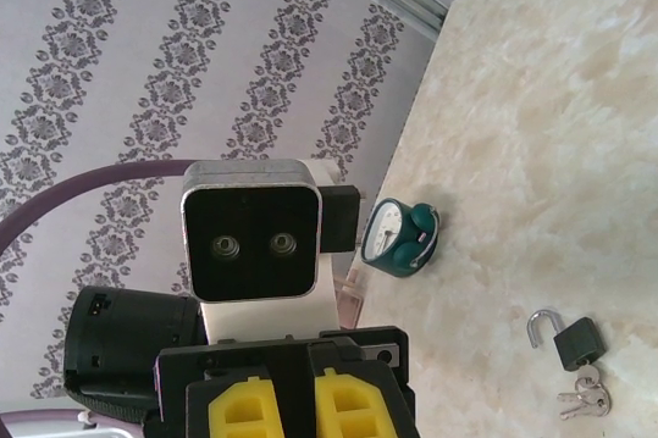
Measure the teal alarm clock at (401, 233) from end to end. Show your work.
Real size ~ 8.1 cm
Endpoints: (390, 273), (409, 206)
Size in pixels = sqrt((409 - 390)**2 + (273 - 206)**2) = 70 px
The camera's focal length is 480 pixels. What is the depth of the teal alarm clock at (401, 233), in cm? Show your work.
Distance = focal length * real size / size in pixels = 480 * 8.1 / 70 = 55.5 cm
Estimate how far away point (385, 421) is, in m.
0.137
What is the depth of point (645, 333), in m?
0.315
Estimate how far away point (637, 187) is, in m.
0.355
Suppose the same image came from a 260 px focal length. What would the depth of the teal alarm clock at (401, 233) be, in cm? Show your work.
Distance = focal length * real size / size in pixels = 260 * 8.1 / 70 = 30.1 cm
